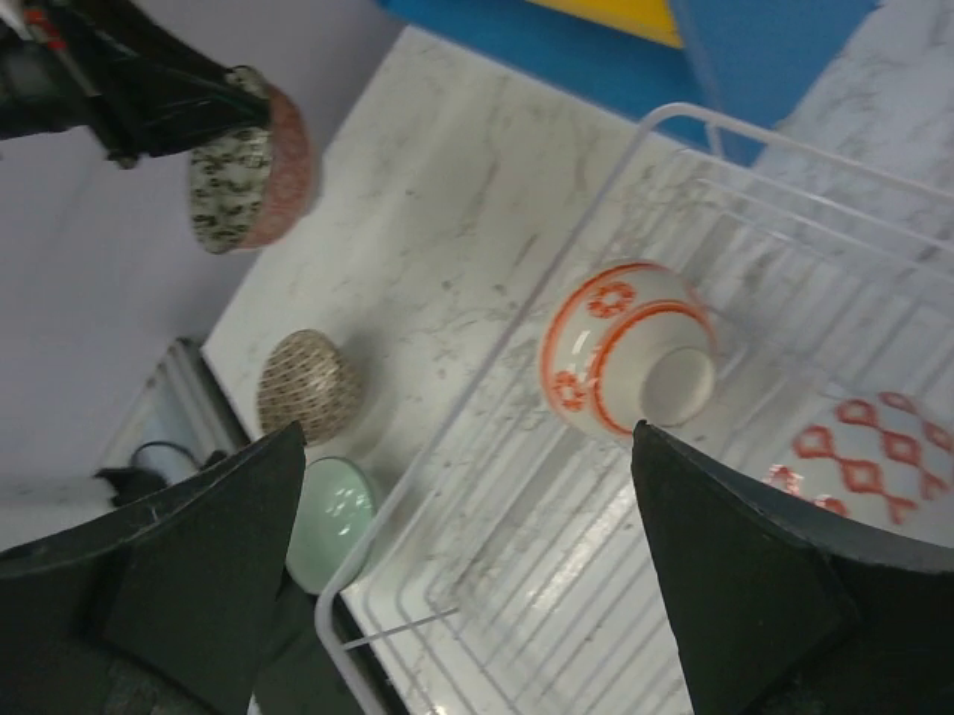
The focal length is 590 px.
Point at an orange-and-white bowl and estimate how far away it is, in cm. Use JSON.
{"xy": [628, 349], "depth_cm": 30.6}
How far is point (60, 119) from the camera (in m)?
0.365
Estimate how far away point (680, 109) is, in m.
0.332
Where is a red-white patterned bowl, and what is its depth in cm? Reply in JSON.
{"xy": [872, 461], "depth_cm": 23.5}
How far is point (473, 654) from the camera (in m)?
0.447
